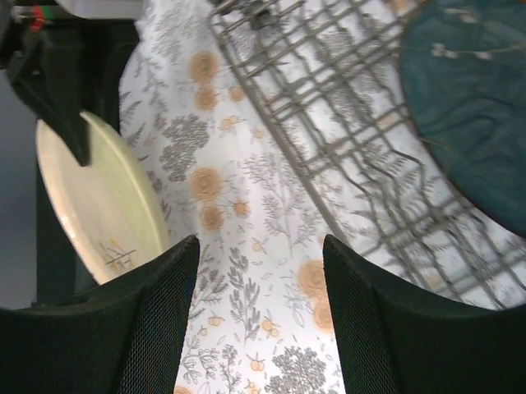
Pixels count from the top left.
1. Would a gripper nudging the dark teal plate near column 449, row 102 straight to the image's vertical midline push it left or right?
left
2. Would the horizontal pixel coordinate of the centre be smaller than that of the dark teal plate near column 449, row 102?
yes
